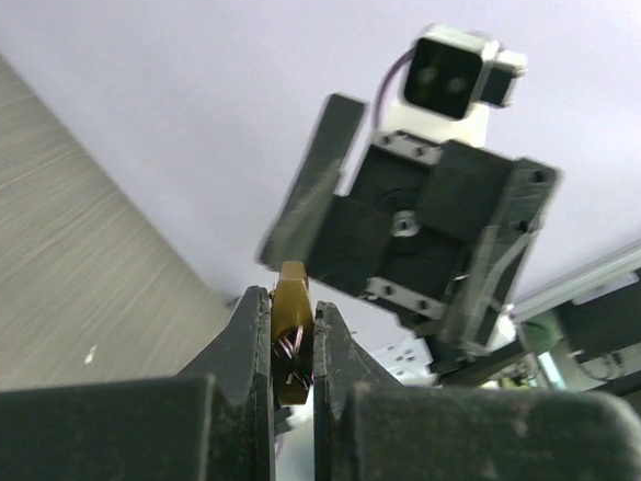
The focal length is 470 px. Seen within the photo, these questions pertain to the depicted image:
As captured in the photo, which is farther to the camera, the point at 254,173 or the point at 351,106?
the point at 254,173

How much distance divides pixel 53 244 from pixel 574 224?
802mm

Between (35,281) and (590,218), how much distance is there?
83.2cm

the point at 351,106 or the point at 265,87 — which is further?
the point at 265,87

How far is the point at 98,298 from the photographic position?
2.076 feet

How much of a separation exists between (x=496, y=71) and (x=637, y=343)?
86.9 centimetres

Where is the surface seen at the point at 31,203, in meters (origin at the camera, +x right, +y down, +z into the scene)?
(-0.387, -0.050, 0.619)

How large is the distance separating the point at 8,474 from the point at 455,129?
10.94 inches

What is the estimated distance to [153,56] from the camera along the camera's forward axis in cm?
73.9

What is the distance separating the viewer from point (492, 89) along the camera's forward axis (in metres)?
0.270

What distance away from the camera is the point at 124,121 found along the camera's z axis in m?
0.785

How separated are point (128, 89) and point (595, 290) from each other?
0.945 metres

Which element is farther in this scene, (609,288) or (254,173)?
(609,288)

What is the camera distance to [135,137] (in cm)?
79.6

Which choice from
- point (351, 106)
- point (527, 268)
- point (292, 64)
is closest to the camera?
point (351, 106)

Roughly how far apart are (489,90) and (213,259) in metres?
0.689

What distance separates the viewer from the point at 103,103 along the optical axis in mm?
776

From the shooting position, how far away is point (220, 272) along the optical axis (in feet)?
2.922

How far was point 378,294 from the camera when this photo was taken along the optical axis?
0.259 meters

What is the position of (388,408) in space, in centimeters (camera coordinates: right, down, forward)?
(0.5, 1.3, 3.5)

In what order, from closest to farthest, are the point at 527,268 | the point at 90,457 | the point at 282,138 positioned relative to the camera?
the point at 90,457
the point at 282,138
the point at 527,268

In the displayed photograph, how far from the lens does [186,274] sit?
828 mm

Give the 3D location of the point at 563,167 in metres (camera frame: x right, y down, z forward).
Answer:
(0.386, -0.117, 0.760)
